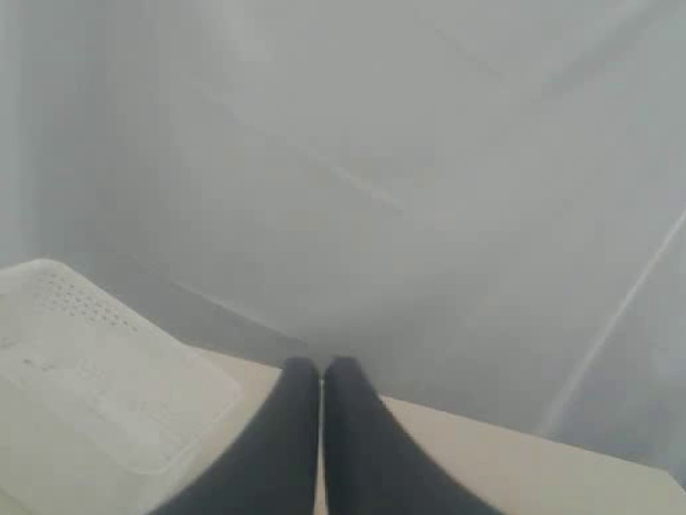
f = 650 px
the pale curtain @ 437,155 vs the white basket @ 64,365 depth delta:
39.4 cm
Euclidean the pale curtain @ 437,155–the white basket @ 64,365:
62.9 cm
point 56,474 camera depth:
45.3 cm
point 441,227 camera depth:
108.4 cm
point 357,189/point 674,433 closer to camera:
point 357,189
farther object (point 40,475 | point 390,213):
point 390,213
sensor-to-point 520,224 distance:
110.1 cm
